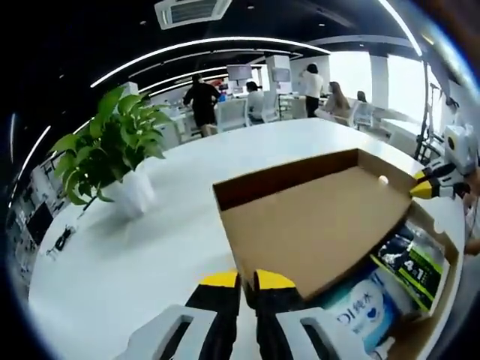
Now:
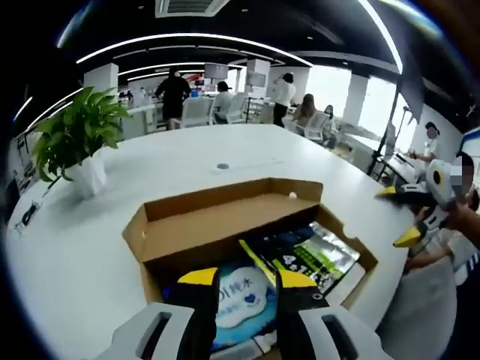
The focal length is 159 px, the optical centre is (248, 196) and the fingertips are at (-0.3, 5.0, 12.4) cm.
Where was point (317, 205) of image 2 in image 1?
[411, 202]
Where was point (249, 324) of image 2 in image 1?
[371, 338]
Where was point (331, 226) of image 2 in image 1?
[423, 223]
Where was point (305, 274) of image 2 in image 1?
[423, 276]
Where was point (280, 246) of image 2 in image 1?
[398, 252]
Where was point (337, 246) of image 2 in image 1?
[431, 243]
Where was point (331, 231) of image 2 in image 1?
[422, 228]
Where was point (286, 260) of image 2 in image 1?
[407, 266]
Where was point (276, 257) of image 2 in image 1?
[400, 265]
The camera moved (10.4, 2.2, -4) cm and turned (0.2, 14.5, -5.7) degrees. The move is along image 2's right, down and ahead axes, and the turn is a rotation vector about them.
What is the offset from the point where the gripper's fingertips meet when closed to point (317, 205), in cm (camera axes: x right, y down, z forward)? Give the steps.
Match in image 1: (411, 202)
Lens distortion: too large to triangulate
Depth by eye ≈ 26.6 cm
Right of the camera ≈ 12.4 cm
Down from the camera ≈ 1.6 cm
Offset = (right, down, depth) − fingertips = (12.4, 1.6, 26.6) − (-0.3, 5.0, 12.4) = (12.7, -3.4, 14.2) cm
Between the fingers? no
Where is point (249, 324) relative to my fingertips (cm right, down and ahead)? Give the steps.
Match in image 1: (371, 338)
Lens distortion: too large to triangulate
Depth by eye ≈ 15.2 cm
Right of the camera ≈ 0.1 cm
Down from the camera ≈ 16.1 cm
Offset = (right, down, depth) − fingertips = (0.1, 16.1, 15.2) − (-0.3, 5.0, 12.4) = (0.4, 11.1, 2.8) cm
Between the fingers? no
